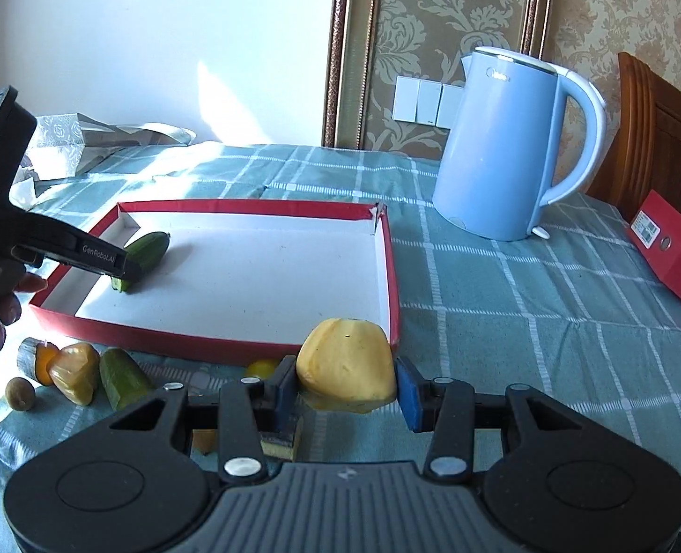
[INFO] measured depth of point (445, 438): 65 millimetres
[INFO] measured depth of point (324, 329): 141 millimetres
[INFO] measured depth of point (235, 351): 222 millimetres
[INFO] measured depth of point (428, 80): 579 millimetres
